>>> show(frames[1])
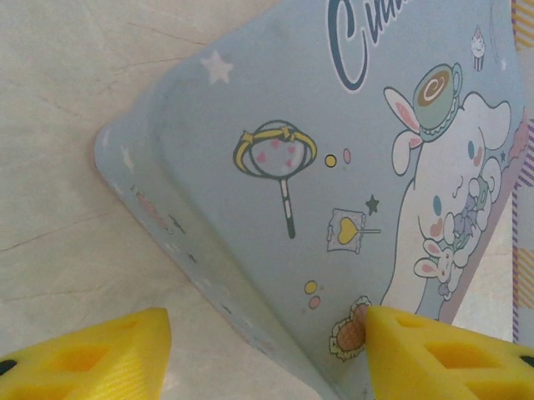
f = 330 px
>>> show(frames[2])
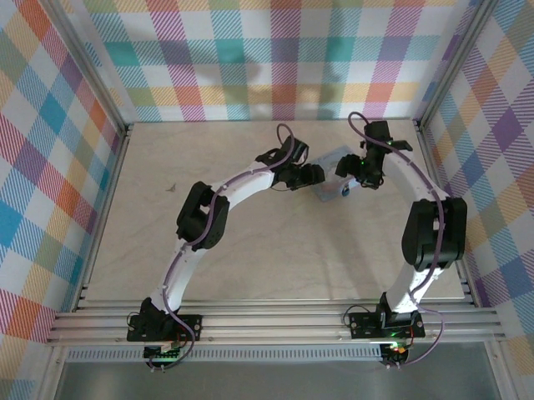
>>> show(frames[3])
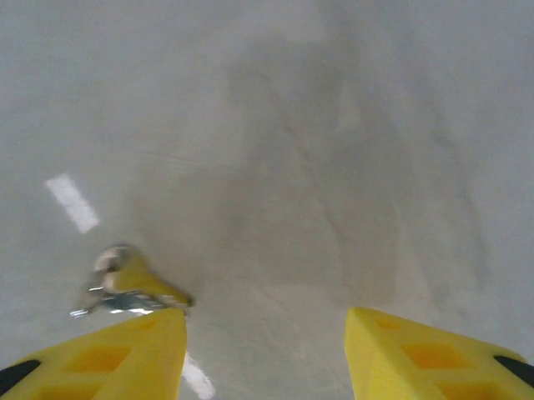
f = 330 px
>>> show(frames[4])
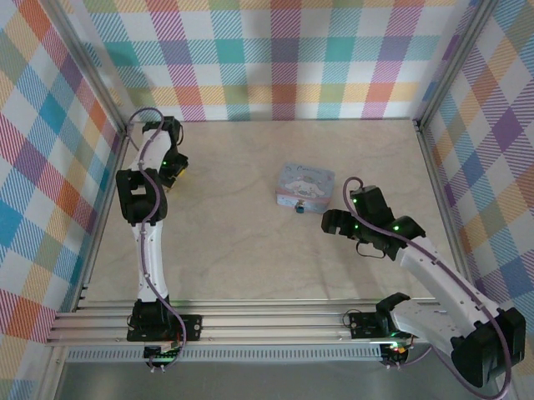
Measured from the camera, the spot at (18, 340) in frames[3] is 11 cm away.
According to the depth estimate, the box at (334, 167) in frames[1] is 8 cm from the camera.
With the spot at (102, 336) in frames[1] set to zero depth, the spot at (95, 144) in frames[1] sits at 4 cm.
